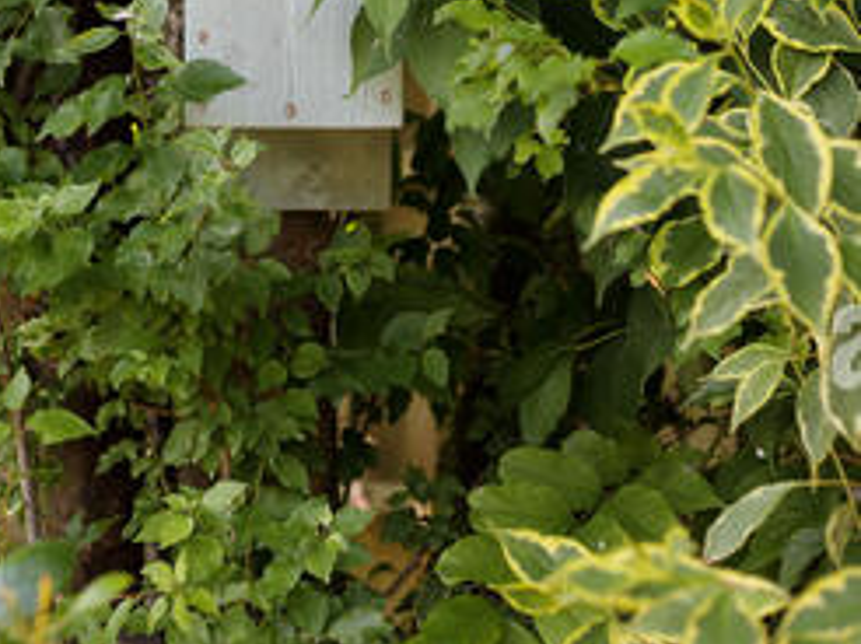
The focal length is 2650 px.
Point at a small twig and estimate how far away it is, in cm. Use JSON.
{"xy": [15, 425], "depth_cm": 190.3}
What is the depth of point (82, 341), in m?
1.806
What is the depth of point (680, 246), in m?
1.625
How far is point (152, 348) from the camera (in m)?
1.795
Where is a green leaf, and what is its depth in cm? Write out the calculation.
Pixel: (803, 264)
Opposite edges: (789, 204), (820, 330)
Span in the image = √((820 - 789)² + (330 - 204)²) = 130 px
Physical span ≈ 7.2 cm
Depth = focal length · physical span / span in the image = 2650 · 7.2 / 130 = 146.8 cm
